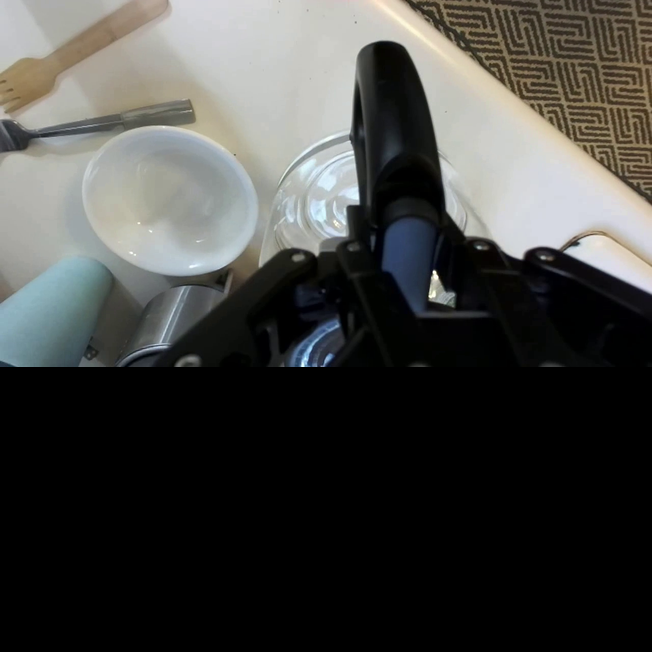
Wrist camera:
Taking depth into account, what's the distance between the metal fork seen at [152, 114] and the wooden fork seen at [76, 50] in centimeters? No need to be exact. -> 7
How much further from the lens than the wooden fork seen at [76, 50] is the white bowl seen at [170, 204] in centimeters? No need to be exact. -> 6
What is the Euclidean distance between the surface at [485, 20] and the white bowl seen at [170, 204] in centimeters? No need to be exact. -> 118
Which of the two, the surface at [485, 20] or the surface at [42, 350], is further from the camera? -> surface at [485, 20]
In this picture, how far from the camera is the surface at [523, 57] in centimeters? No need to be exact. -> 123
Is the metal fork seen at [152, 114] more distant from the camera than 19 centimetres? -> yes
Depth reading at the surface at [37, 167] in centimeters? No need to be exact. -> 32
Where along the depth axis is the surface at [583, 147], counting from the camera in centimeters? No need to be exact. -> 139
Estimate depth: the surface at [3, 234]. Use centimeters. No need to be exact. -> 34
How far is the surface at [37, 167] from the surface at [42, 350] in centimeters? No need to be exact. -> 15
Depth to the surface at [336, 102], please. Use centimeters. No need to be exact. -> 31
